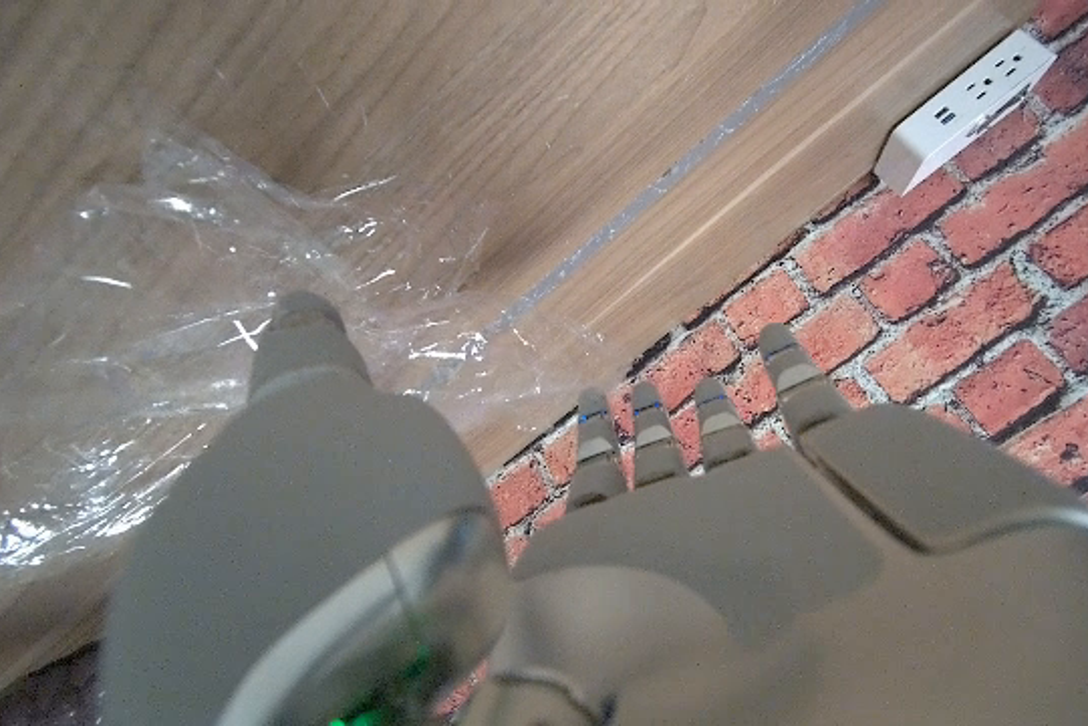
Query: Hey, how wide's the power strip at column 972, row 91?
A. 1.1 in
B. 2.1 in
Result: B. 2.1 in
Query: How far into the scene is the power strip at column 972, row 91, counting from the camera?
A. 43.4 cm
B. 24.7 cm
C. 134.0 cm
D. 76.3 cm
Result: A. 43.4 cm
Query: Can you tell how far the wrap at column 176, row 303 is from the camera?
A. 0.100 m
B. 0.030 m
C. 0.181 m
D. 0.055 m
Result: C. 0.181 m
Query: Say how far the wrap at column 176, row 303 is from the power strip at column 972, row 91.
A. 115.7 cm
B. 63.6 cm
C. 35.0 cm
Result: B. 63.6 cm
